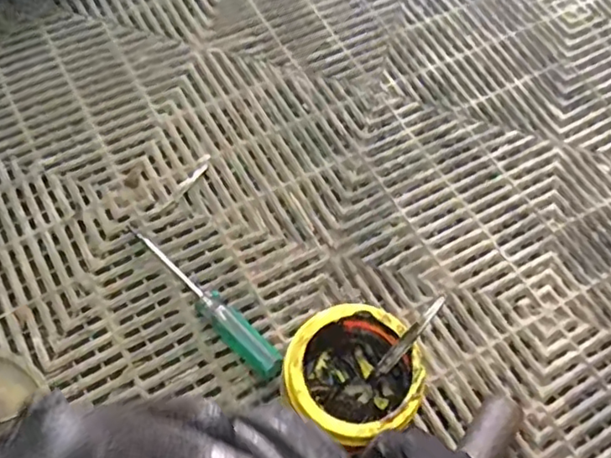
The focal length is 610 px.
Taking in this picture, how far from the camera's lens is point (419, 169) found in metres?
0.610

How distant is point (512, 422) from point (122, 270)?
0.347 metres

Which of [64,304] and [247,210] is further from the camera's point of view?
[247,210]

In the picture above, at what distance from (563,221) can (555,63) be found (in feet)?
0.660

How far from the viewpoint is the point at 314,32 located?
0.668 m

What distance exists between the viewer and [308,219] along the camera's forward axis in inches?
22.61

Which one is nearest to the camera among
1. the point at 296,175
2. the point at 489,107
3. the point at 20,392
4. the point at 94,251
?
the point at 20,392

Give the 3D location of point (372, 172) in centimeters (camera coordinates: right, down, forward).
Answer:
(6.6, -5.6, 60.1)

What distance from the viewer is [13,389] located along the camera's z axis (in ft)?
1.553

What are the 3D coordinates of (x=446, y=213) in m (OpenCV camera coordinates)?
(0.136, -0.015, 0.591)

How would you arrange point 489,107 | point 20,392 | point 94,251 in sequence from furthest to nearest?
point 489,107 > point 94,251 > point 20,392

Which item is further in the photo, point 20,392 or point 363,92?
point 363,92

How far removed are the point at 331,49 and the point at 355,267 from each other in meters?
0.249

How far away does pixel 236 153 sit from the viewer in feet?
1.945

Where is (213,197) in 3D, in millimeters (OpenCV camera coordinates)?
(-87, -30, 572)

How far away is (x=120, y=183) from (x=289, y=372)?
251mm

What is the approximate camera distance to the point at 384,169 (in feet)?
1.985

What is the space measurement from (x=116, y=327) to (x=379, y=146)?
30.8 centimetres

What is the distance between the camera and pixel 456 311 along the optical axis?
548 mm

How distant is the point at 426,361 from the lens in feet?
1.720

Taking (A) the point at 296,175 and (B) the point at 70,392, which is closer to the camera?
(B) the point at 70,392

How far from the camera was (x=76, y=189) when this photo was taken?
1.835ft

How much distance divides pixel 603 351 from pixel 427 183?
0.712 ft
